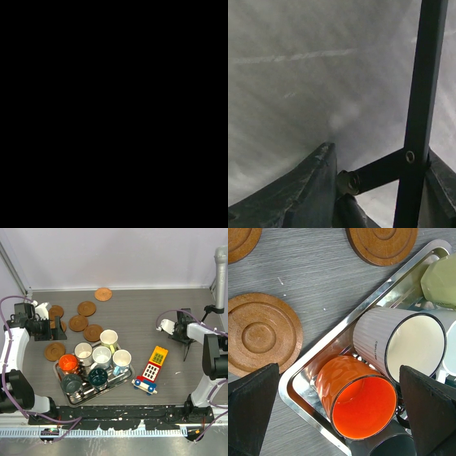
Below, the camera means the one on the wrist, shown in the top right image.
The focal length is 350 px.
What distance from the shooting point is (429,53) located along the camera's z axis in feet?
0.374

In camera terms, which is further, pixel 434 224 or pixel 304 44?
pixel 304 44

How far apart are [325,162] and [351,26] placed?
4.6cm

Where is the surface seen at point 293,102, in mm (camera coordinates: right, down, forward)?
(-17, -4, 128)

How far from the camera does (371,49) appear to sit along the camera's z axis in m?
0.125

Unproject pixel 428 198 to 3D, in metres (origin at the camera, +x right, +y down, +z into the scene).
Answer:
(0.025, 0.025, 0.100)

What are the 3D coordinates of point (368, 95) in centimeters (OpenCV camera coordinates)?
(1.1, -0.7, 14.1)

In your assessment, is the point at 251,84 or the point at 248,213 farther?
the point at 251,84

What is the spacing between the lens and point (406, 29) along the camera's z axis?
125mm

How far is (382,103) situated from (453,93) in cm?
3.8

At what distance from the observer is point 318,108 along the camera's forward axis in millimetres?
135

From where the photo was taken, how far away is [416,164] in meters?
0.121

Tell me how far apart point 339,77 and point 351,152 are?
0.150 feet

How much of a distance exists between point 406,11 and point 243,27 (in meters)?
0.054

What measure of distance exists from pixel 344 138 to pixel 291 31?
0.191ft

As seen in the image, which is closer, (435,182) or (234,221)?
(234,221)

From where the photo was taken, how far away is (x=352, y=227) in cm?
14.6

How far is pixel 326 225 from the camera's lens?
0.399ft

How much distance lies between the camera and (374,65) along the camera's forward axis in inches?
5.15

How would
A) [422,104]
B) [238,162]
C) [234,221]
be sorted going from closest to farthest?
[234,221] < [422,104] < [238,162]

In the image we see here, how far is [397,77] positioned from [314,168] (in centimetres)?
5.1

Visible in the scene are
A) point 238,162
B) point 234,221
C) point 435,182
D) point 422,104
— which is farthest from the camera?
point 238,162

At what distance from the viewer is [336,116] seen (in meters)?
0.142
